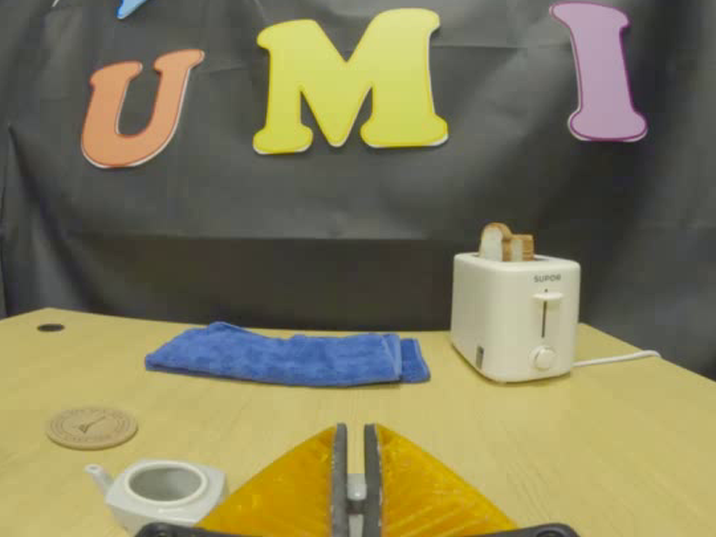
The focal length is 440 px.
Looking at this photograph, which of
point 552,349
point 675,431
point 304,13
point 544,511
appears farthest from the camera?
point 304,13

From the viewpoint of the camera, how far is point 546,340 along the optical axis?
1.605 ft

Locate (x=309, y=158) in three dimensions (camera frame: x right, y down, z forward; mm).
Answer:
(-89, -234, 790)

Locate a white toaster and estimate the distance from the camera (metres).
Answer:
(515, 316), 0.492 metres

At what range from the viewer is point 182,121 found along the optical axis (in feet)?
2.74

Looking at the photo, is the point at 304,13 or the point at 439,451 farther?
the point at 304,13

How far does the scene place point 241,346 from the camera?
61.4 centimetres

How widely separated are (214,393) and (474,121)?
635 mm

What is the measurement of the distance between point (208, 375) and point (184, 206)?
0.45 metres

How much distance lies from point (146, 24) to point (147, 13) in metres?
0.04

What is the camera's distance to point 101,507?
217 millimetres

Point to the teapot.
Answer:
[162, 489]

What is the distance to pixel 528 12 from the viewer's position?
0.65 metres

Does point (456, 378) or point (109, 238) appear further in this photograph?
point (109, 238)

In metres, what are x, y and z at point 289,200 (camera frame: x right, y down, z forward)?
(-0.126, -0.144, 0.799)

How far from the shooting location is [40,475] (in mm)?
236

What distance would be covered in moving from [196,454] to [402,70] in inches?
29.51

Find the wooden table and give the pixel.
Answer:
(704, 468)

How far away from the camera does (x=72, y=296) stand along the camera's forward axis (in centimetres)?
93.1

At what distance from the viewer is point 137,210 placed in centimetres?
85.2

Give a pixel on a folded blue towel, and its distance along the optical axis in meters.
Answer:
[287,356], 0.584 meters
